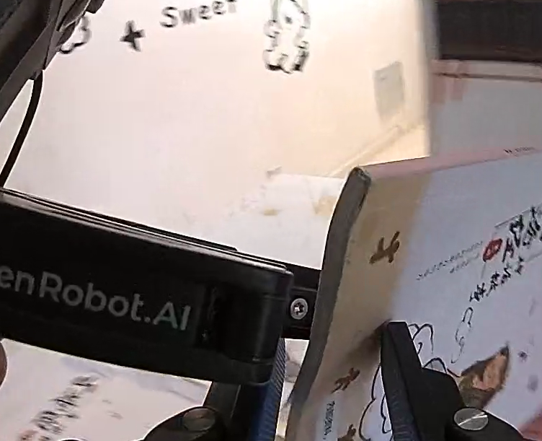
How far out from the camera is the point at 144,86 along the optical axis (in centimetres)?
142.8

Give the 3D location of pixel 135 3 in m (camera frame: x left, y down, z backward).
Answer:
(0.472, -0.715, -1.323)

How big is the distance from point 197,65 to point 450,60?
1253 mm

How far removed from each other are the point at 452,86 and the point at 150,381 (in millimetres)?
485

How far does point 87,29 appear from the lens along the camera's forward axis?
1.211m

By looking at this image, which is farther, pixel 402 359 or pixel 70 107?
pixel 70 107

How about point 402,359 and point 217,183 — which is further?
point 217,183

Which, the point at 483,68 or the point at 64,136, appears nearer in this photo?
the point at 483,68

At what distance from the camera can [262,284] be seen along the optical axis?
0.069 meters

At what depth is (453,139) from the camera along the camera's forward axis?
55.5 centimetres

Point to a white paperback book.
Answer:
(437,307)

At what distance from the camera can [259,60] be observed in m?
1.841

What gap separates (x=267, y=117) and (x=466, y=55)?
1.487 m

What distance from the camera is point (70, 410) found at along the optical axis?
1.010 feet

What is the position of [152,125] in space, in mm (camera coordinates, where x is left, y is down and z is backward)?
(416, -325, -1486)

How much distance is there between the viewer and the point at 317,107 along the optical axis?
2.197 meters

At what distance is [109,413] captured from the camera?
29.9 cm

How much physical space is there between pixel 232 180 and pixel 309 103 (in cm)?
61.6
